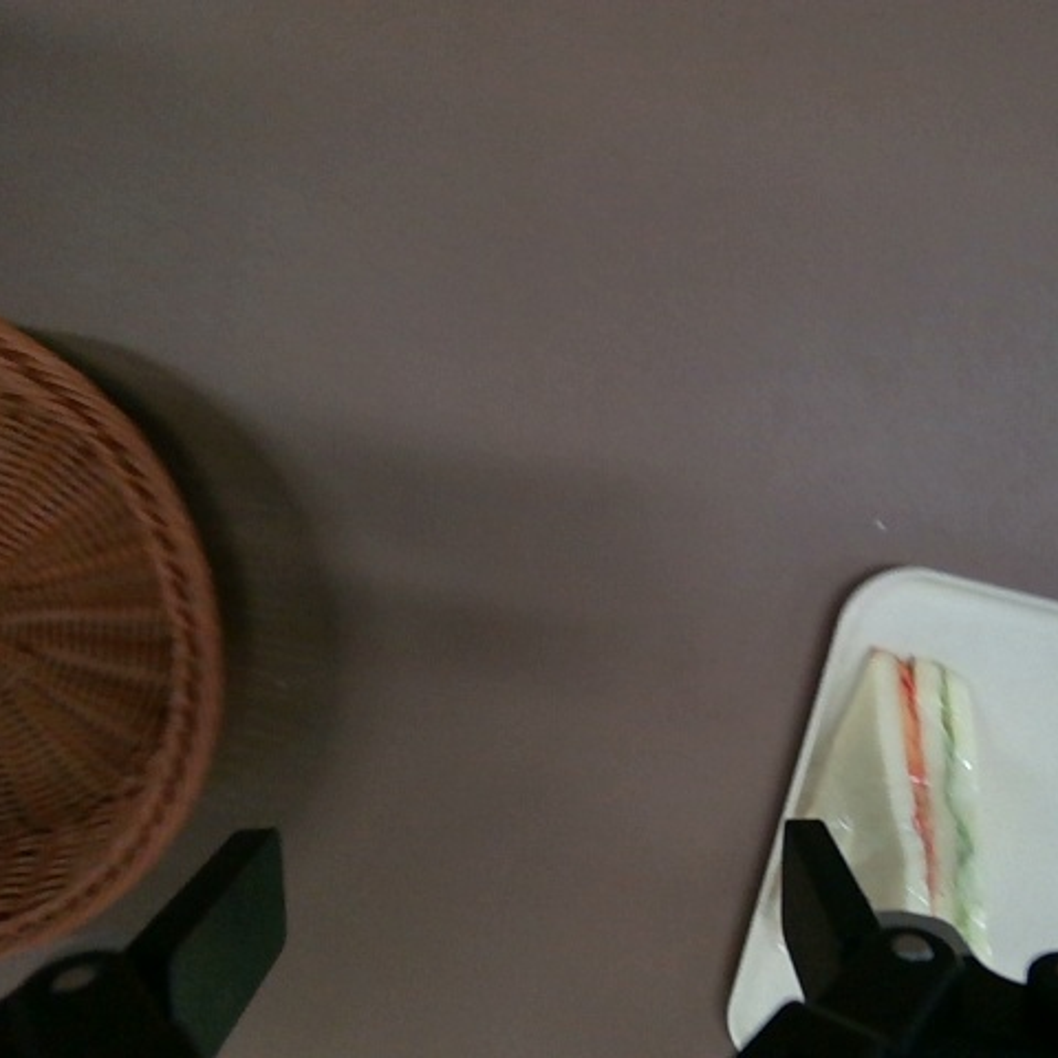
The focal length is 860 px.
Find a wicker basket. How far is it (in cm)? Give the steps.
Location: (82, 607)
Endpoints: (84, 380), (84, 920)
Size in the image = 920 − 380 = 540 px
Actual size ≈ 23.1 cm
Depth = focal length × actual size / size in the image = 860 × 23.1 / 540 = 36.8 cm
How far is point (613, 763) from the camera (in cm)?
41.4
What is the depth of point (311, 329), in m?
0.388
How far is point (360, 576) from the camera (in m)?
0.402
